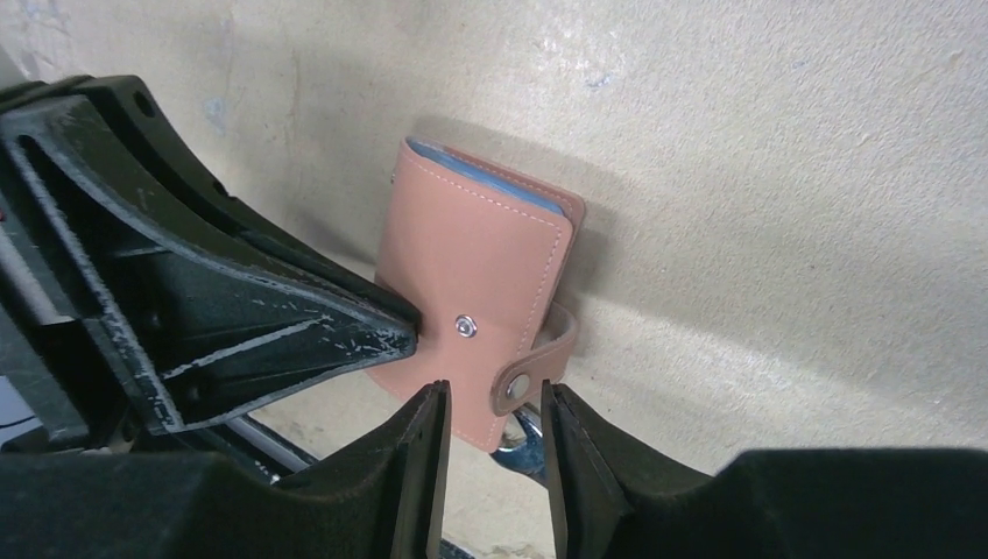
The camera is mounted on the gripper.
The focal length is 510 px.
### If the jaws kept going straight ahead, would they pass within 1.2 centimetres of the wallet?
no

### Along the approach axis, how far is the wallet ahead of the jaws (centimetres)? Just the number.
5.3

